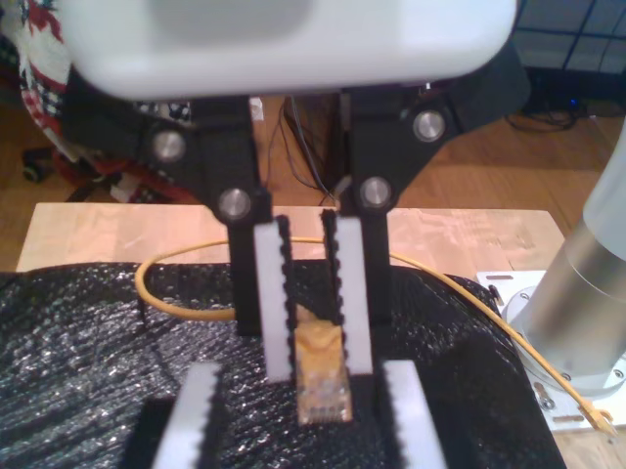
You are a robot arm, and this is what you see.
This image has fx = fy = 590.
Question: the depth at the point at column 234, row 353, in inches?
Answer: Maybe 18.0 in.

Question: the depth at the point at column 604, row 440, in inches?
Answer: Maybe 20.8 in.

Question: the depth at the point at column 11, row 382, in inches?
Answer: Maybe 16.2 in.

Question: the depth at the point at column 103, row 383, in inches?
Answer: Maybe 16.7 in.

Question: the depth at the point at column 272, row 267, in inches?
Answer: Maybe 5.7 in.

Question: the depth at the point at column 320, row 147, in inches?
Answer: Maybe 75.6 in.

